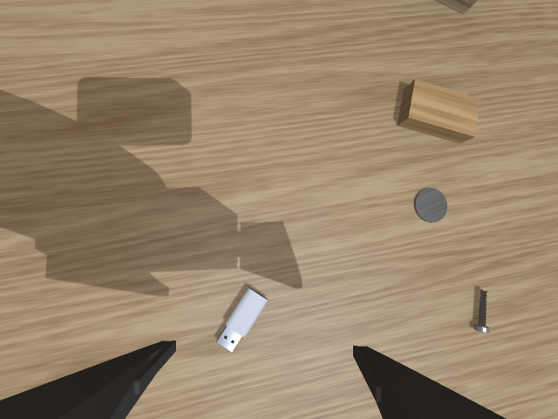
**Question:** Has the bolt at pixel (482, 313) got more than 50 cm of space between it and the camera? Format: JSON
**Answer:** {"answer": false}

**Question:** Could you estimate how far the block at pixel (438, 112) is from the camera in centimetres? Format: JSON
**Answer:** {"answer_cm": 22.2}

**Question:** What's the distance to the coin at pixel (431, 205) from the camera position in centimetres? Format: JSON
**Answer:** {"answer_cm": 22.8}

